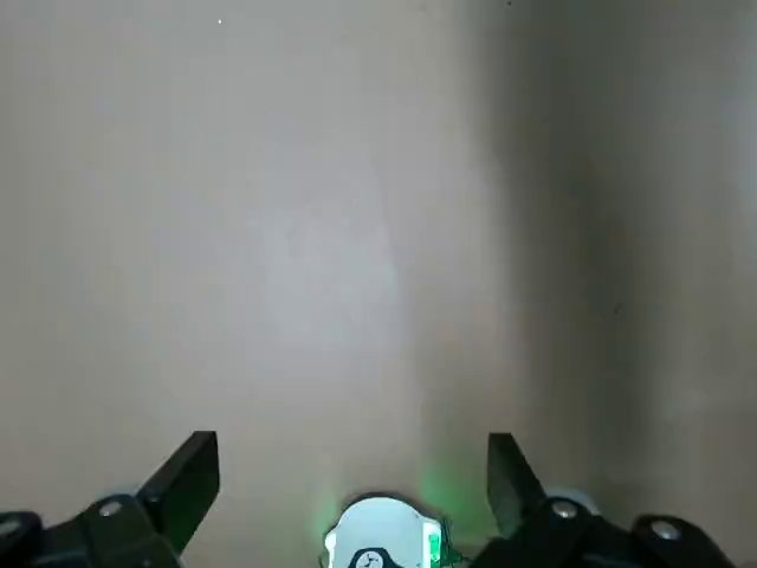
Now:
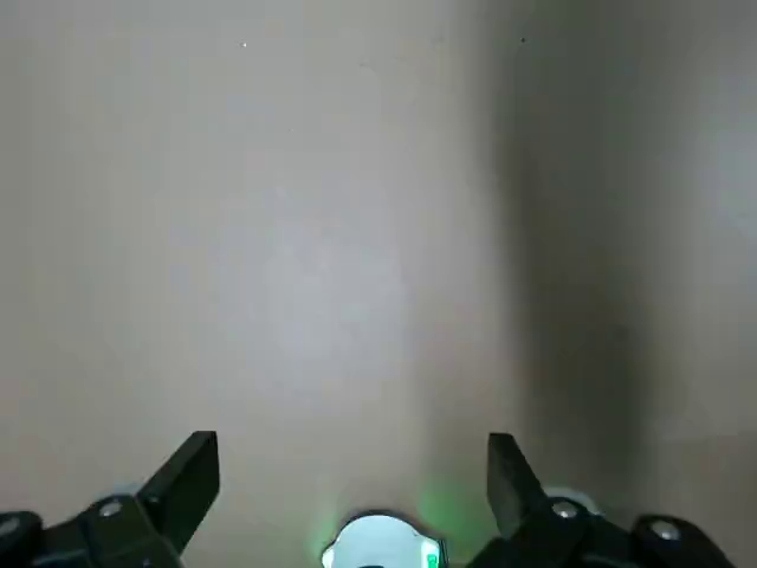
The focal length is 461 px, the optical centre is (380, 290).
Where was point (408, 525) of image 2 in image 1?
[409, 507]
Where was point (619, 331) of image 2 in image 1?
[619, 309]
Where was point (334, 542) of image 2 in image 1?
[336, 525]
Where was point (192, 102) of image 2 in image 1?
[174, 83]
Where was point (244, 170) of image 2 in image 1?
[230, 153]
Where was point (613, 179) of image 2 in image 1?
[611, 151]
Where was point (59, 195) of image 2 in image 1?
[45, 184]
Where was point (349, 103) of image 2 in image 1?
[335, 80]
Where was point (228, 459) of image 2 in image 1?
[228, 445]
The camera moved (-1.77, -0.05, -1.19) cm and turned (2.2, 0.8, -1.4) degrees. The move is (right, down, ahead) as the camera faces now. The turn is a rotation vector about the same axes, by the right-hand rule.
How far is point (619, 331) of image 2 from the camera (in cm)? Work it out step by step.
Same point in image 1: (619, 309)
Lens distortion: small
Without the rotation = (619, 309) rotated by (-2.2, -0.8, 1.4) degrees = (611, 332)
Parallax in x = 611 − 619 = -8 px, too small to triangulate
Estimated depth ≈ 62.0 cm
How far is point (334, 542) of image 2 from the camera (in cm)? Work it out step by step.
Same point in image 1: (336, 525)
Lens distortion: small
Without the rotation = (336, 525) rotated by (-2.2, -0.8, 1.4) degrees = (322, 547)
Parallax in x = 322 − 334 = -12 px
Pixels from centre = 322 − 380 = -58 px
Depth = (focal length × move right − pixels from centre × move ahead) ÷ parallax = (461 × (-1.77) − (-58) × (-1.19)) ÷ (-12) = (-815.97 − 69.02) ÷ (-12) = -884.99 ÷ (-12) = 73.7 cm
